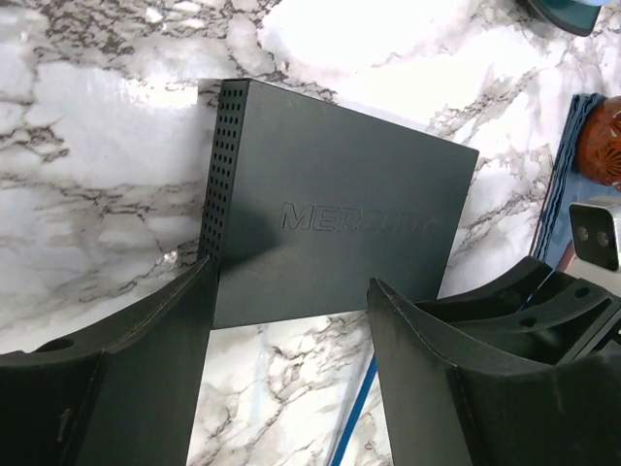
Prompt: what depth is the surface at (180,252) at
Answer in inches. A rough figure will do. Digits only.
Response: 6

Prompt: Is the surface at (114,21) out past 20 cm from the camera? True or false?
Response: false

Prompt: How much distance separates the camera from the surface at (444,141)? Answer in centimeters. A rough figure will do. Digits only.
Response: 21

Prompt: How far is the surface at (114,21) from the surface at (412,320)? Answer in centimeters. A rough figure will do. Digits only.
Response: 14

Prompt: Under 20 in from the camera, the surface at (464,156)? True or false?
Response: true

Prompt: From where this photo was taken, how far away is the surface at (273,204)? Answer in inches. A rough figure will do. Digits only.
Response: 6

